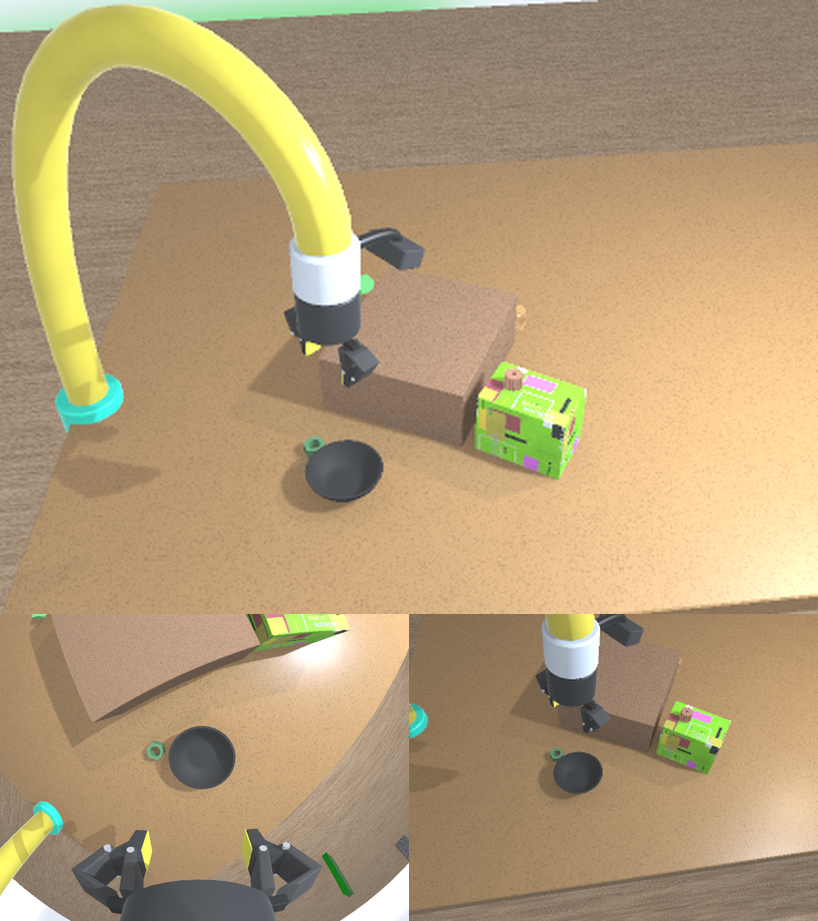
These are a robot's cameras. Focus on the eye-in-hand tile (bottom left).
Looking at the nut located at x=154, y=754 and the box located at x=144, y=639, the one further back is the nut.
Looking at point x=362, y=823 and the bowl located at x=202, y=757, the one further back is point x=362, y=823.
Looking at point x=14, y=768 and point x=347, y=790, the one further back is point x=347, y=790.
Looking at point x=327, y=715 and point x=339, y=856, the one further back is point x=339, y=856.
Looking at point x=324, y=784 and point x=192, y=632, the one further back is point x=324, y=784.
